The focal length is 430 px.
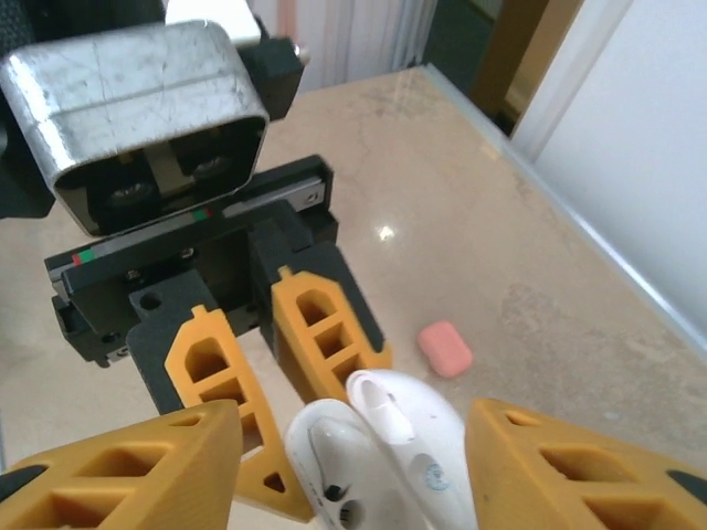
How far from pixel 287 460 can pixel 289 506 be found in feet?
0.037

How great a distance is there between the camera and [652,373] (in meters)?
0.501

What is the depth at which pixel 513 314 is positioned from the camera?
0.525 meters

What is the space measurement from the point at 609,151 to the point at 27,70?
73.0 centimetres

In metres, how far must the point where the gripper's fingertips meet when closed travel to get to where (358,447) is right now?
0.012

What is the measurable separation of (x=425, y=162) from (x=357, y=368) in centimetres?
57.0

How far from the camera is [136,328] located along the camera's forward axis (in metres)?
0.120

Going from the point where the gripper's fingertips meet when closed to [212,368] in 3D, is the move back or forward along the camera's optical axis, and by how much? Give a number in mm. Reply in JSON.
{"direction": "forward", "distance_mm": 32}

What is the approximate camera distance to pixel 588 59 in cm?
62.1

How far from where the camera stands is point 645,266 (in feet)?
2.145

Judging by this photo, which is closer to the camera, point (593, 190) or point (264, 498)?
point (264, 498)

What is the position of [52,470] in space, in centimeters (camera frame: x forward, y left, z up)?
(6.3, 4.5, -3.0)

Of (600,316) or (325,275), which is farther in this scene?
(600,316)

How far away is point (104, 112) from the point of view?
0.081m

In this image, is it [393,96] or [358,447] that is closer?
[358,447]

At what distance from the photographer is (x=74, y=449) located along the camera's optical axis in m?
0.069

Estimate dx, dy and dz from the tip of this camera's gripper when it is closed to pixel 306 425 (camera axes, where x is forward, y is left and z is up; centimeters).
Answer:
(1.2, 1.3, -0.4)

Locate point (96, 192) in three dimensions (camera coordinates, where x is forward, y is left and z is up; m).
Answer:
(0.092, 0.055, 0.015)

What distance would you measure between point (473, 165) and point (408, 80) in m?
0.224

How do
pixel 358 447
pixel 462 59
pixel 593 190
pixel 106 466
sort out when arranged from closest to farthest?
pixel 106 466 < pixel 358 447 < pixel 593 190 < pixel 462 59

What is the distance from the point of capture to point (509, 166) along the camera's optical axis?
26.63 inches

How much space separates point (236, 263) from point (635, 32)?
649mm

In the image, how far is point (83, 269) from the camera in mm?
124

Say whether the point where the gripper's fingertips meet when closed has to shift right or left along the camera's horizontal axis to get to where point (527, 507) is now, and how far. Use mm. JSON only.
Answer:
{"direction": "right", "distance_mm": 25}

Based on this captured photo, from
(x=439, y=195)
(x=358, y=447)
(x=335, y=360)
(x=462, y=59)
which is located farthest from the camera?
(x=462, y=59)

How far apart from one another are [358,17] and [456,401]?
64.0 cm

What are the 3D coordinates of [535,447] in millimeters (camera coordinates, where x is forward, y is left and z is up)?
(70, -29, -30)
